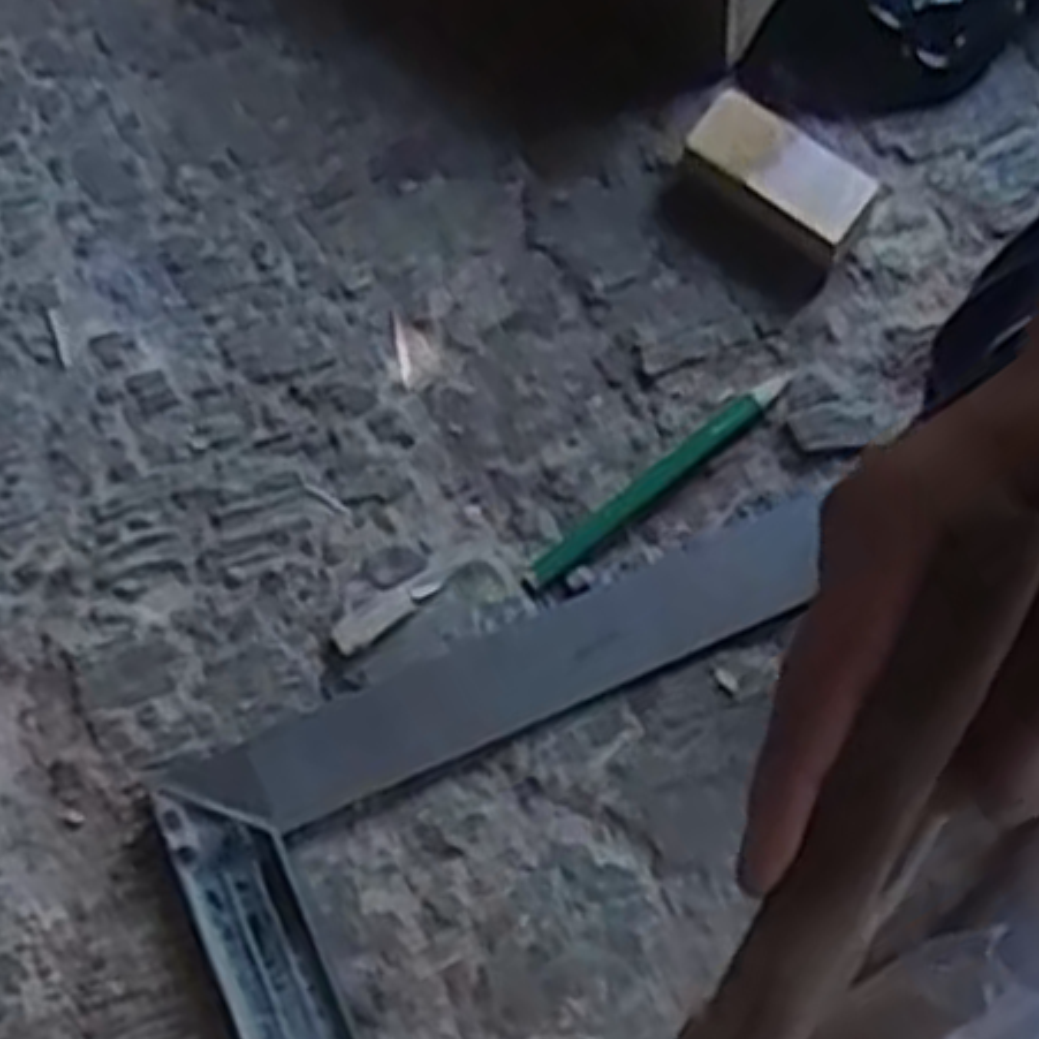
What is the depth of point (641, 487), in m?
0.653
